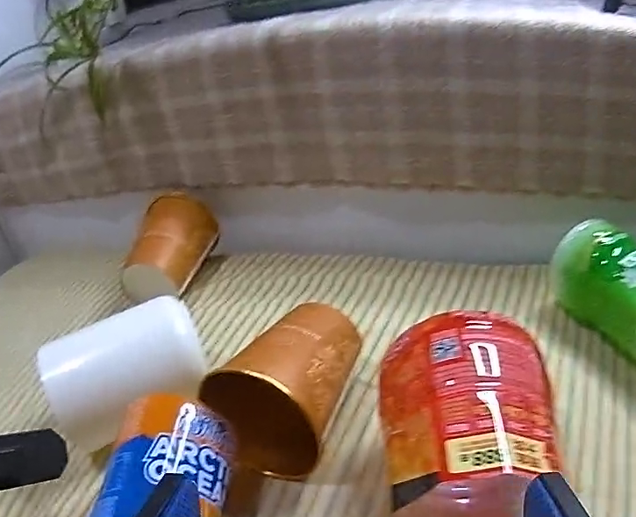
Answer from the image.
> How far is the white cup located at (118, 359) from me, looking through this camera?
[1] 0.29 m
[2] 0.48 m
1
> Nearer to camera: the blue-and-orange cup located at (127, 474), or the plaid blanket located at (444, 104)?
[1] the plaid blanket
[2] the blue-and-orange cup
2
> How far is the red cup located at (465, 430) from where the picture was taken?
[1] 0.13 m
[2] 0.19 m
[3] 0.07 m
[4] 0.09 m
2
